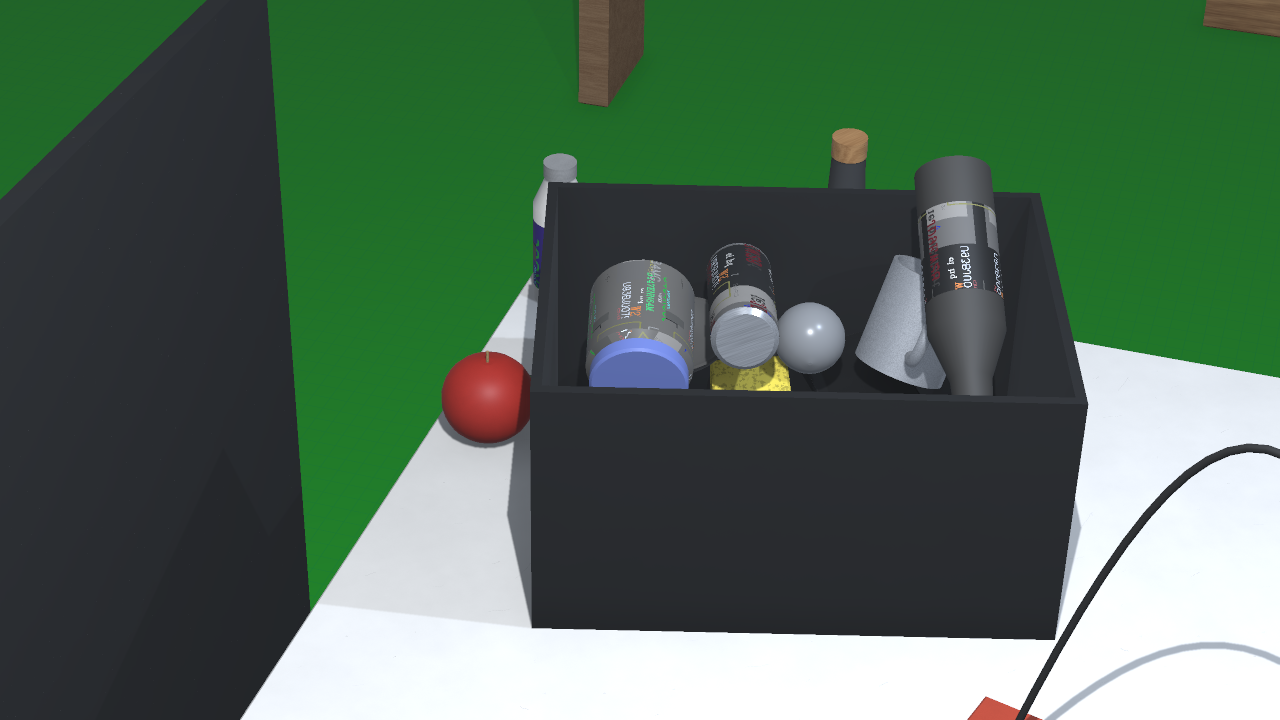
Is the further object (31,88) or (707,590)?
(31,88)

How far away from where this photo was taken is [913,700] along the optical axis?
1883 mm

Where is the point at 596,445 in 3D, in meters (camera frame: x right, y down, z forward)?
(-0.032, 0.062, 1.846)

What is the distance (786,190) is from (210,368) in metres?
0.635

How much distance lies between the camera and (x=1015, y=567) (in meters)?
1.904

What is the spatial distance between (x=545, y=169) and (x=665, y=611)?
494mm

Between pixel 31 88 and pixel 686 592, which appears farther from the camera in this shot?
pixel 31 88

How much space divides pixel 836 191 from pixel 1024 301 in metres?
0.180

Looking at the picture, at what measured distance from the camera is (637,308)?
76.68 inches

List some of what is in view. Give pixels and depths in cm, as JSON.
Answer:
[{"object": "jar", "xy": [641, 327], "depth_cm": 193.1}, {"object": "ball", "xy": [810, 338], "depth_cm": 199.7}]

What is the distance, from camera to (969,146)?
4.471 m

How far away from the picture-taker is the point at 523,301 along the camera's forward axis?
2.326 metres

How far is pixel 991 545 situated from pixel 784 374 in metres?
0.237

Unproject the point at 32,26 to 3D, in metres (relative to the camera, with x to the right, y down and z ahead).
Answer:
(-1.145, -0.629, 4.792)

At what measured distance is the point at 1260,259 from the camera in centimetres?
417.2

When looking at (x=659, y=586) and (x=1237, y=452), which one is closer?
(x=1237, y=452)

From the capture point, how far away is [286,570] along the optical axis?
2683 mm

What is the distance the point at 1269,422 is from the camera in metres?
2.187
